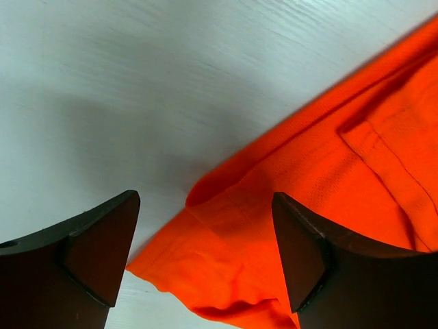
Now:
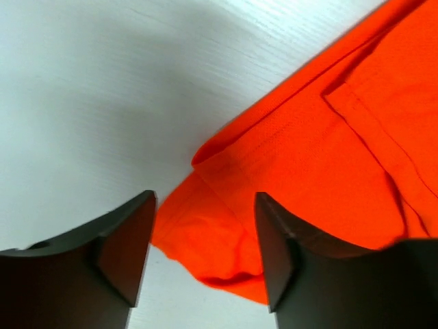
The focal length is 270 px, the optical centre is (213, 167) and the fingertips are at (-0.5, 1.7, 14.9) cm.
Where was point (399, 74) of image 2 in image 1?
[429, 110]
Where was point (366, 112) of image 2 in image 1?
[387, 151]
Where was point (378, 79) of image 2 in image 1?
[405, 116]
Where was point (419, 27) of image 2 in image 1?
out of view
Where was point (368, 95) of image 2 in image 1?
[391, 133]
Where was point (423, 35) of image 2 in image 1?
out of view
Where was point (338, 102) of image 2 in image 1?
[356, 140]
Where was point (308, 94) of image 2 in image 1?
[321, 130]
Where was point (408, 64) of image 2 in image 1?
out of view
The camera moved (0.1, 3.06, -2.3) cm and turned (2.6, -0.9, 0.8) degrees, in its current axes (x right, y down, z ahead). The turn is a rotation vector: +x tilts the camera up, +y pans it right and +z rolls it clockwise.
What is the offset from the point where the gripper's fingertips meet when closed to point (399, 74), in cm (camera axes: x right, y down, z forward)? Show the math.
Same point in image 1: (429, 110)
Lens distortion: small
With the camera's turn undone = (429, 110) rotated by (-2.6, 0.9, -0.8) degrees = (433, 119)
Shift in y = 119 - 74 = 45 px
Pixels from centre = 119 - 167 = -48 px
Depth = (focal length × move down - pixels from centre × move ahead) / shift = (270 × 3.06 - (-48) × (-2.3)) / 45 = (826.2 - 110.4) / 45 = 715.8 / 45 = 15.9 cm
Right of the camera = (x - centre x) × depth / focal length = (399 - 213) × 15.9 / 270 = 11.0 cm
Down from the camera = (y - centre y) × depth / focal length = (74 - 167) × 15.9 / 270 = -5.5 cm
From the fingertips = (right, down, depth) - fingertips = (11.0, -5.5, 15.9) - (-0.5, 1.7, 14.9) = (11.5, -7.2, 1.0) cm
Would closing now pinch that exact spot? no
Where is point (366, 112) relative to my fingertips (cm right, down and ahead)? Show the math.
Same point in image 1: (387, 151)
Lens distortion: small
With the camera's turn undone = (387, 151) rotated by (-2.6, 0.9, -0.8) degrees = (393, 161)
Shift in y = 161 - 112 = 49 px
Pixels from centre = 161 - 167 = -6 px
Depth = (focal length × move down - pixels from centre × move ahead) / shift = (270 × 3.06 - (-6) × (-2.3)) / 49 = (826.2 - 13.8) / 49 = 812.4 / 49 = 16.6 cm
Right of the camera = (x - centre x) × depth / focal length = (366 - 213) × 16.6 / 270 = 9.4 cm
Down from the camera = (y - centre y) × depth / focal length = (112 - 167) × 16.6 / 270 = -3.4 cm
From the fingertips = (right, down, depth) - fingertips = (9.4, -3.4, 16.6) - (-0.5, 1.7, 14.9) = (9.9, -5.1, 1.7) cm
Would closing now pinch that exact spot? no
